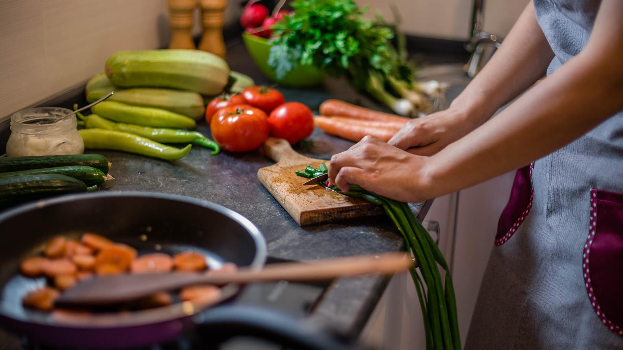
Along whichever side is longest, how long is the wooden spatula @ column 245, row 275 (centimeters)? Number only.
29
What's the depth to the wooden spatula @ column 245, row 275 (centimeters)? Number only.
61
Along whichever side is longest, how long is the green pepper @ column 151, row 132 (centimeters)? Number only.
19
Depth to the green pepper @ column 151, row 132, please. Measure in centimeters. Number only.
101
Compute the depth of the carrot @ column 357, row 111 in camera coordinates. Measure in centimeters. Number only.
113
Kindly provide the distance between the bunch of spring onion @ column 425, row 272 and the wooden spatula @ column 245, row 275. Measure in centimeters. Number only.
27
